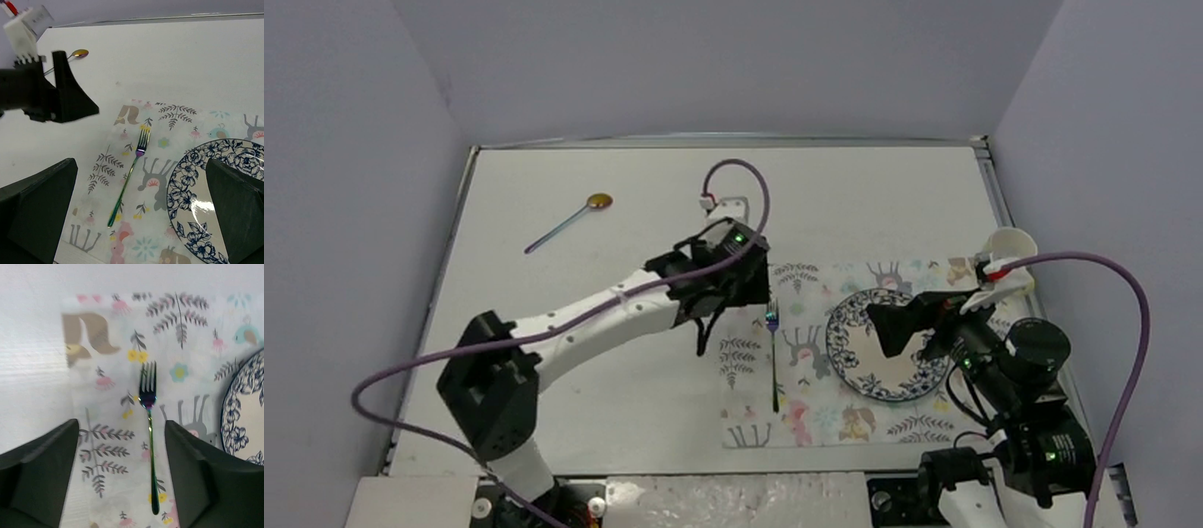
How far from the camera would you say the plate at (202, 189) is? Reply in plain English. The plate at (202, 189) sits about 38.5 centimeters away.
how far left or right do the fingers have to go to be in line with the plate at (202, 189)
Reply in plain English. 11.1 centimeters right, more or less.
